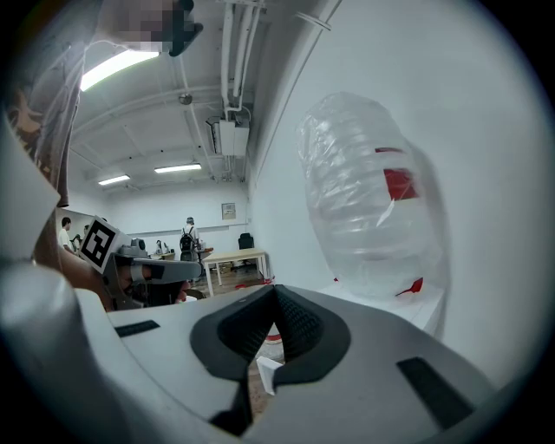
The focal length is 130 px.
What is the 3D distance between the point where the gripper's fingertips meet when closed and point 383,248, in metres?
0.20

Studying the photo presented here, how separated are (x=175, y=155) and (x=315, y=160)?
165.93 inches

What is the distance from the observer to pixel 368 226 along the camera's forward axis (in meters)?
0.20

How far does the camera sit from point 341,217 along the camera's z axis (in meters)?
0.25

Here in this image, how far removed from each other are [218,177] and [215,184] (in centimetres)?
28.8

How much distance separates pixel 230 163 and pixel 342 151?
3.90 metres

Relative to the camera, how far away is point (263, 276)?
298.5 centimetres

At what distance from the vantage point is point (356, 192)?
0.21 meters

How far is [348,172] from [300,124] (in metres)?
0.20

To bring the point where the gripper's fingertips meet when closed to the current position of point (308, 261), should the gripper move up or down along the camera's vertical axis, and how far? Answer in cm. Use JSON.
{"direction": "down", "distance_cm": 25.7}

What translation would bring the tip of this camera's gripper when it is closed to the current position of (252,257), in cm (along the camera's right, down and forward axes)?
(-40.9, 57.4, 196.0)

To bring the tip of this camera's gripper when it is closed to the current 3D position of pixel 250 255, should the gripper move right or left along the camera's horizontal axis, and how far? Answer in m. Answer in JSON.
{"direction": "left", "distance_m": 0.449}

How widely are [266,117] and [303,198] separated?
4.951 ft

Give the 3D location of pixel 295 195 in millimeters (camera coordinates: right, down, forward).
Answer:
(136, -186, 1033)

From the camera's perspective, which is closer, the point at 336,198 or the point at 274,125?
the point at 336,198

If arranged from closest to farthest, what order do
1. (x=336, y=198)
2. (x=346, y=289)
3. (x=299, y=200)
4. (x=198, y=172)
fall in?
1. (x=336, y=198)
2. (x=346, y=289)
3. (x=299, y=200)
4. (x=198, y=172)

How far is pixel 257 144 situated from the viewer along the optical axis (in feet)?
7.45

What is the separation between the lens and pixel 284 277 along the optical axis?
4.736 ft

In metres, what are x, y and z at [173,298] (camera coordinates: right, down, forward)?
(-0.169, 0.129, 0.157)

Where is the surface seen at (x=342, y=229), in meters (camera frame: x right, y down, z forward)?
(0.129, 0.021, 0.248)

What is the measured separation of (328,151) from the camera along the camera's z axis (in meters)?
0.24

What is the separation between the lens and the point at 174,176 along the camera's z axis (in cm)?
349.6

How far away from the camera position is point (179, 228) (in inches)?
146.49

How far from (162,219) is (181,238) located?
1.81m

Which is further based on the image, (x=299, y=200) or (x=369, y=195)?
(x=299, y=200)

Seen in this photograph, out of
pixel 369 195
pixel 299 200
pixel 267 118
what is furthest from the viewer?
pixel 267 118

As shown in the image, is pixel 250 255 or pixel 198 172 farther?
pixel 198 172
